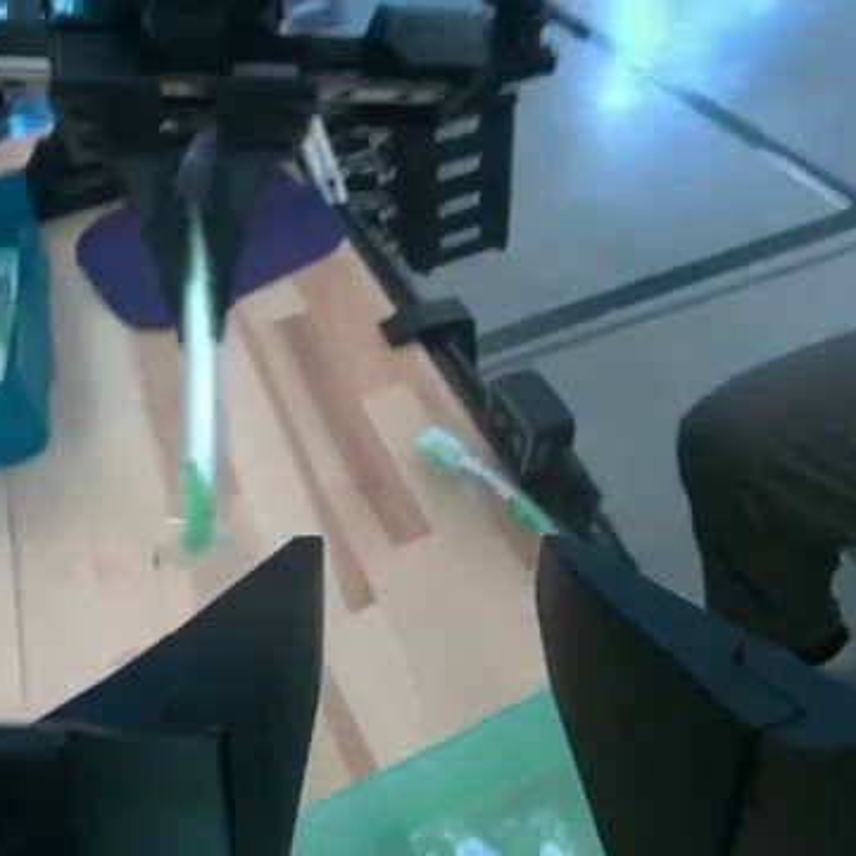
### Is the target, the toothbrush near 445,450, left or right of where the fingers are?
Right

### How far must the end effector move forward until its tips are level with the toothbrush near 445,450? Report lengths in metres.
Around 0.310 metres

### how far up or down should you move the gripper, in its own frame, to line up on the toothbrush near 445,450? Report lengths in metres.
0.101 metres down

